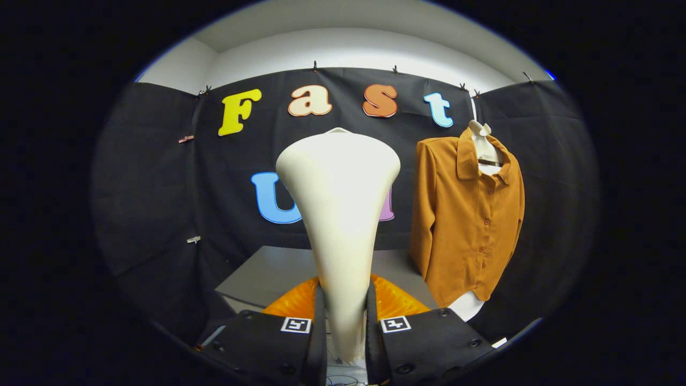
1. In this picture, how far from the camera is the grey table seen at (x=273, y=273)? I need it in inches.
The grey table seen at (x=273, y=273) sits about 17.7 inches away.
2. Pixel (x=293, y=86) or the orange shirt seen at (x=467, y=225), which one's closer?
It's the orange shirt seen at (x=467, y=225).
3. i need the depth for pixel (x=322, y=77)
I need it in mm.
Around 765 millimeters.
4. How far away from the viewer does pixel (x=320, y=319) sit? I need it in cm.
That's 7.1 centimeters.
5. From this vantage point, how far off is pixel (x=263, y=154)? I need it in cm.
About 83.1 centimeters.
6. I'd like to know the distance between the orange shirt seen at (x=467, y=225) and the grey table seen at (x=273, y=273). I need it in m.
I get 0.577 meters.
